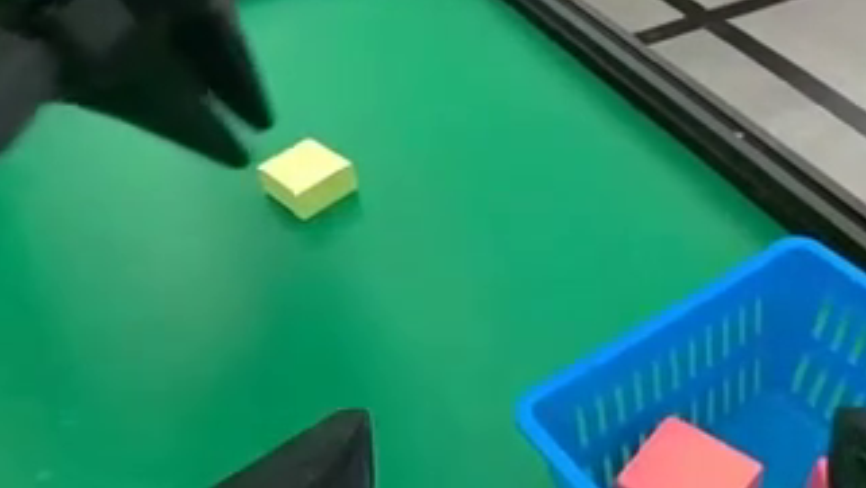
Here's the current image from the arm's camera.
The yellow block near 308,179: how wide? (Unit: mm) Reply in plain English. The estimated width of the yellow block near 308,179 is 33 millimetres.
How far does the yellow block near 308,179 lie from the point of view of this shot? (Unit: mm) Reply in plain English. From the lens, the yellow block near 308,179 is about 370 millimetres away.
